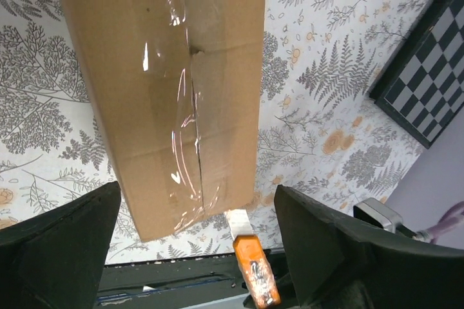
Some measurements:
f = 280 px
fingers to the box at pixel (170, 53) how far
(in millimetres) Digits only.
72

